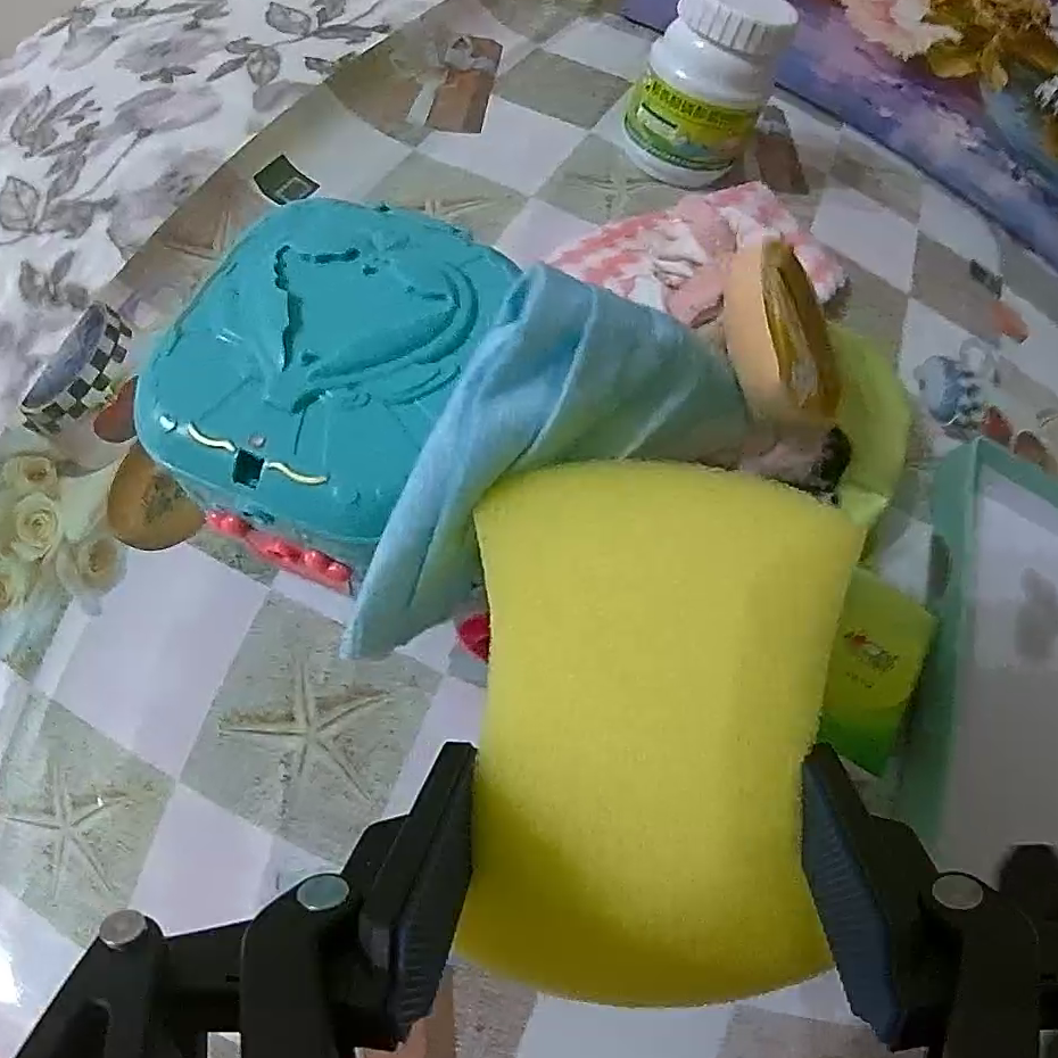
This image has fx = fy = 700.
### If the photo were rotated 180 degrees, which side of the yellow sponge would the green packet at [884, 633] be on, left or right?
left

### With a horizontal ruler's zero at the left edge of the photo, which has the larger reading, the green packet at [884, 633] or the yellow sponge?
the green packet

